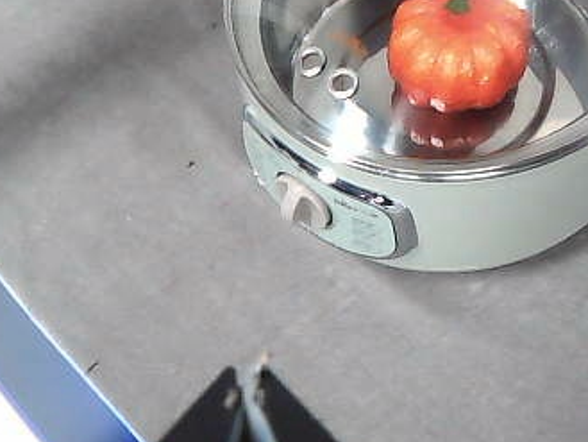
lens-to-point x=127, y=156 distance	585 mm
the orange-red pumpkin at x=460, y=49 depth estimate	463 mm
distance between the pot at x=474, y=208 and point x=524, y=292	113 mm
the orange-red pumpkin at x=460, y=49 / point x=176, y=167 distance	219 mm
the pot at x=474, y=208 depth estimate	413 mm
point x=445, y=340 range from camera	494 mm
